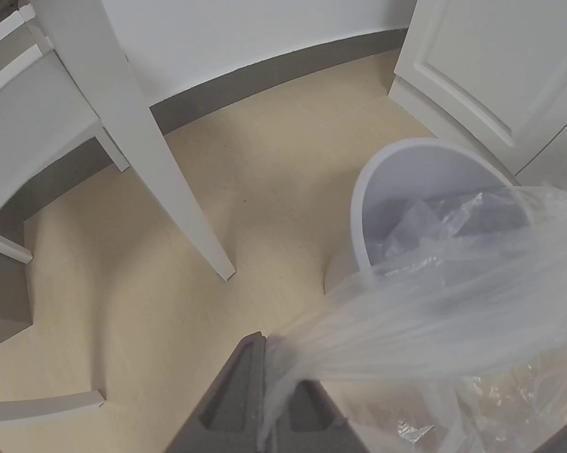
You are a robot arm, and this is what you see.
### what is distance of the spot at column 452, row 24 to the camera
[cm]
34.5 cm

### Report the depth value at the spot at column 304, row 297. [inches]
15.8 in

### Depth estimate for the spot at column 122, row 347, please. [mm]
340 mm

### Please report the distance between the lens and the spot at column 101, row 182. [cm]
48.0 cm

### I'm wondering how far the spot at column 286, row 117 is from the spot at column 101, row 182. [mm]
488 mm

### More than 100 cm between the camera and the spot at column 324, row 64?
no

